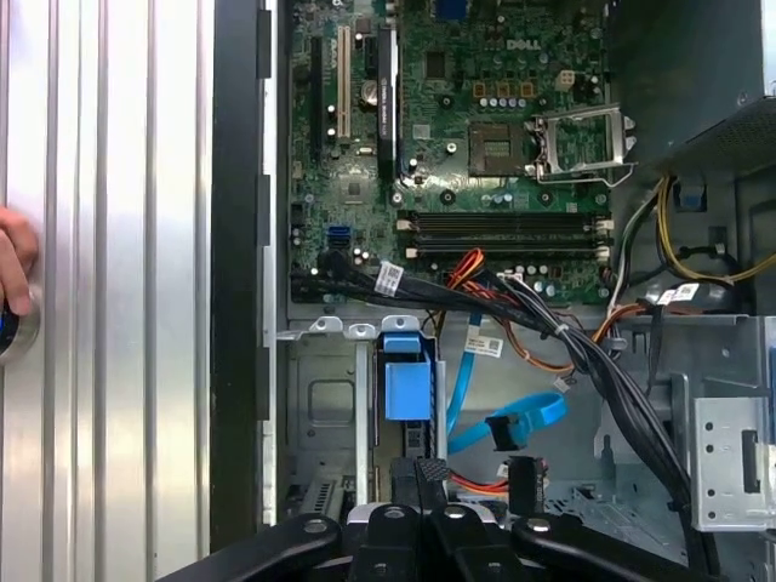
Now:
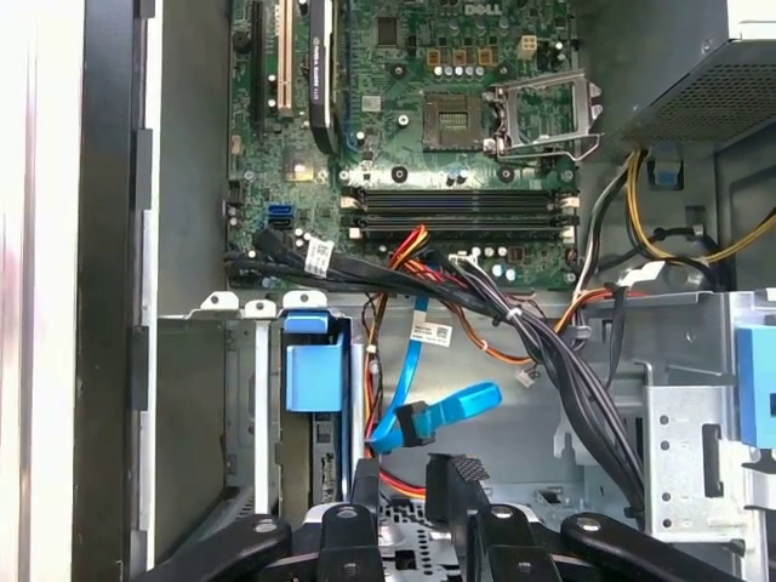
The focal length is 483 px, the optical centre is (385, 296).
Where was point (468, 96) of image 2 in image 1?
[510, 125]
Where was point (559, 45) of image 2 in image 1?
[595, 79]
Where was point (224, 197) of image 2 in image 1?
[289, 219]
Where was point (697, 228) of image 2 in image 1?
[719, 247]
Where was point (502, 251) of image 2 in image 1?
[543, 269]
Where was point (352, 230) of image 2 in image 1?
[408, 251]
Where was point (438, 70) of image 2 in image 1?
[483, 102]
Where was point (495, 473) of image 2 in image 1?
hidden
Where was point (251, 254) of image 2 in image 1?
[314, 271]
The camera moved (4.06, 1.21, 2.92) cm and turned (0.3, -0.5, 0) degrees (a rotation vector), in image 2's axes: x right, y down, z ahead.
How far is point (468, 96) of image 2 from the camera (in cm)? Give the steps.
In image 1: (510, 125)
Lens distortion: small
Corrected for the turn = (510, 125) rotated by (-0.3, 0.5, 0) degrees = (514, 127)
Shift in x = 514 - 468 = 46 px
Pixels from centre = 514 - 385 = 129 px
Depth = (focal length * move right - pixels from centre * move ahead) / shift = (483 * 4.06 - 129 * 2.92) / 46 = (1960.98 - 376.68) / 46 = 1584.3 / 46 = 34.4 cm
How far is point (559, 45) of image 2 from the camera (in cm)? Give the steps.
In image 1: (595, 79)
Lens distortion: small
Corrected for the turn = (595, 79) rotated by (-0.3, 0.5, 0) degrees = (600, 81)
Shift in x = 600 - 559 = 41 px
Pixels from centre = 600 - 385 = 215 px
Depth = (focal length * move right - pixels from centre * move ahead) / shift = (483 * 4.06 - 215 * 2.92) / 41 = (1960.98 - 627.8) / 41 = 1333.18 / 41 = 32.5 cm
